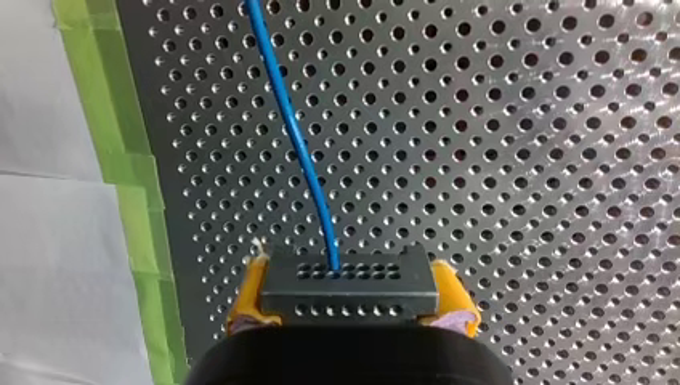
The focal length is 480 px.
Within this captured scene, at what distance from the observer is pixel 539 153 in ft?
1.044

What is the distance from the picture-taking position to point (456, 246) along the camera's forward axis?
0.357 meters

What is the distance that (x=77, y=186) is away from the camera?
40.8 cm

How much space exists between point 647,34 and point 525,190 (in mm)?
114

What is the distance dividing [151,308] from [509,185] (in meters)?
0.329

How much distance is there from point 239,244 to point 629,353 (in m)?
0.312

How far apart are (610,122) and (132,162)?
0.344 m

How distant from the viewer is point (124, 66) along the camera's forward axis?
35.4 cm

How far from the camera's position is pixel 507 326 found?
14.93 inches

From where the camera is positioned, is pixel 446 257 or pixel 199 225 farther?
pixel 199 225

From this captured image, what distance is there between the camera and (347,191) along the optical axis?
0.357m

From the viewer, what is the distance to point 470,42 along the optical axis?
11.82 inches

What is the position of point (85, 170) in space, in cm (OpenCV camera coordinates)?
(-21.1, -2.9, 39.9)

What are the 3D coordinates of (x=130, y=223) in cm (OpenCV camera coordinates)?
(-17.9, 1.5, 41.1)

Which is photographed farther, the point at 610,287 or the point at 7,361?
the point at 7,361

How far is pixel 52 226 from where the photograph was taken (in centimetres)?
43.6

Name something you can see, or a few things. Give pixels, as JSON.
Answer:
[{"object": "blue cable", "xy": [297, 137]}, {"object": "black connector", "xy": [348, 283]}]
